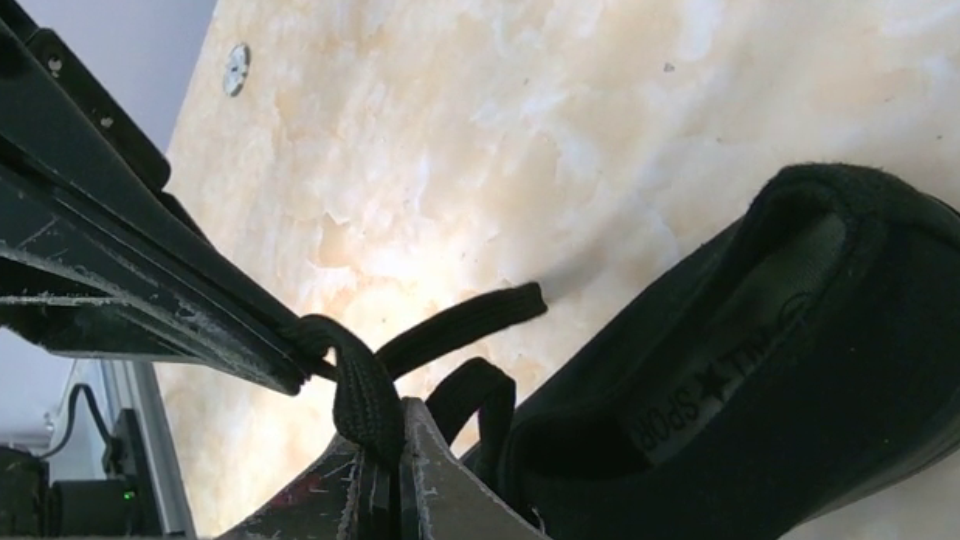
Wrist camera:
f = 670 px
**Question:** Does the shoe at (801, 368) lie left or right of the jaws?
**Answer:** right

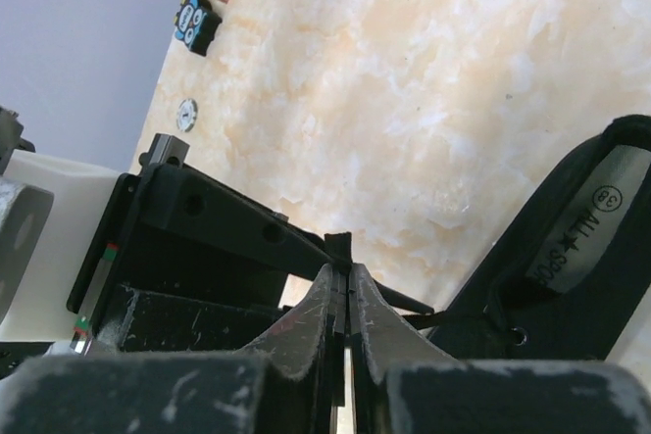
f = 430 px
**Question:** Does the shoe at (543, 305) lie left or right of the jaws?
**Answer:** right

